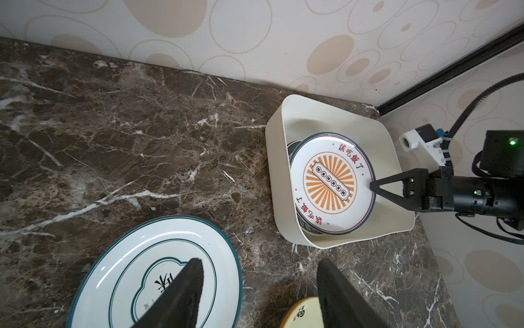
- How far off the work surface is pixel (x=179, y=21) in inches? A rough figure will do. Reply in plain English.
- Its height is 3 inches.
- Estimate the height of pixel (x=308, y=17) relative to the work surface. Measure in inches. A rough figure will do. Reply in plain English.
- Its height is 6 inches.
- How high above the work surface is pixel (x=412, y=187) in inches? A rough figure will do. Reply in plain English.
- Its height is 6 inches.
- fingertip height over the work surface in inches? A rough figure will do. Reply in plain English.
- The tips are 8 inches up.
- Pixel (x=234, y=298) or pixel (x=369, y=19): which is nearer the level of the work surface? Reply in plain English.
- It's pixel (x=234, y=298).
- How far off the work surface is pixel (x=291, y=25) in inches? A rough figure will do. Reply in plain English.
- It's 5 inches up.
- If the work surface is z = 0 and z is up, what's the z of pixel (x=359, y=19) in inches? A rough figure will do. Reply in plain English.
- It's 7 inches up.
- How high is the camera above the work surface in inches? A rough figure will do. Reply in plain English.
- The camera is at 12 inches.
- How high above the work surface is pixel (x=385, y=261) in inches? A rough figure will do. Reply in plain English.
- It's 0 inches up.
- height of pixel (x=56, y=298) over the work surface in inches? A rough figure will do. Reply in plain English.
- It's 0 inches up.
